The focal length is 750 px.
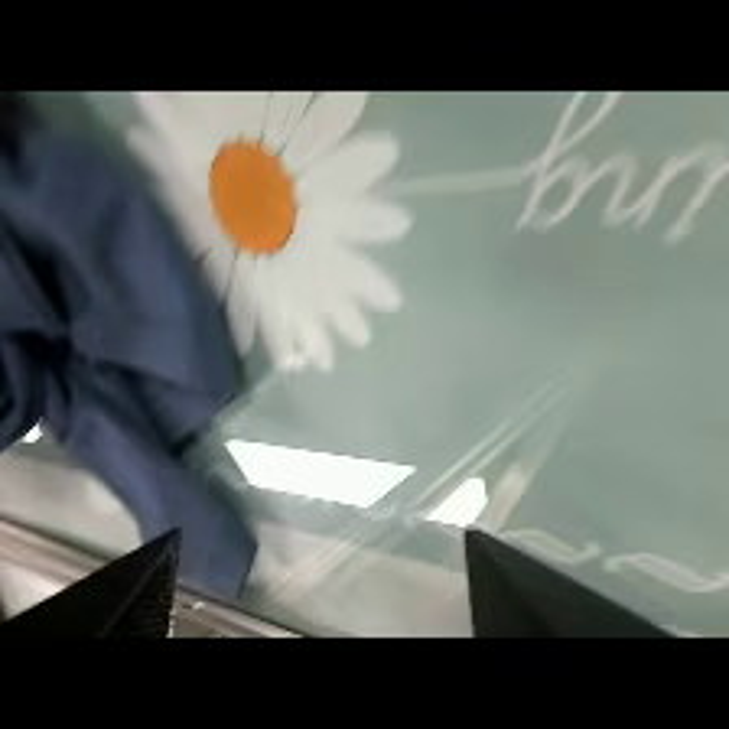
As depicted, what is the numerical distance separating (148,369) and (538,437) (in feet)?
0.536

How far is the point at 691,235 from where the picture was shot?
183 millimetres

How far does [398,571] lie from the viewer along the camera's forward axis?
29.4cm

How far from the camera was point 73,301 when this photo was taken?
318 mm

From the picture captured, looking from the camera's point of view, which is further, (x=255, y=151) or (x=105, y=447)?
(x=105, y=447)

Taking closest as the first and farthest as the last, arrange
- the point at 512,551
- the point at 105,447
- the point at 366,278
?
the point at 512,551, the point at 366,278, the point at 105,447

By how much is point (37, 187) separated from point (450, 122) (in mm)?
172

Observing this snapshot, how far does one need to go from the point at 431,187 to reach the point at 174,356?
0.428ft

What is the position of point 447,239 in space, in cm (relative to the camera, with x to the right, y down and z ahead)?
(3.9, -4.9, 22.2)

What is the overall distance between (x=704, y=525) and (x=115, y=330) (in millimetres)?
228

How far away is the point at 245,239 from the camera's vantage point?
27.0cm

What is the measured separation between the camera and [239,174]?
0.258m

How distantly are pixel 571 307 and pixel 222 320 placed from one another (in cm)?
13.9

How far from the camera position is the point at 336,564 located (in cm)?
31.7

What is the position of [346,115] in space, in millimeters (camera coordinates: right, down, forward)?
(9, -87, 225)

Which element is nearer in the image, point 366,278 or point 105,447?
point 366,278

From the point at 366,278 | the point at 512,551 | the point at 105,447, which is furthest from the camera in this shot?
the point at 105,447

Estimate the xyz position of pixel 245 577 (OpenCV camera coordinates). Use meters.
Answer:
(-0.033, 0.081, 0.348)

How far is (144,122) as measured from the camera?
272 mm

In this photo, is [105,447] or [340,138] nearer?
[340,138]

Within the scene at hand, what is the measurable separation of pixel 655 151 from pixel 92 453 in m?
0.272

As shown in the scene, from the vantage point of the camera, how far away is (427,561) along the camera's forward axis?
28.1 cm

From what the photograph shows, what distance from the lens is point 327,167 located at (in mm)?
237
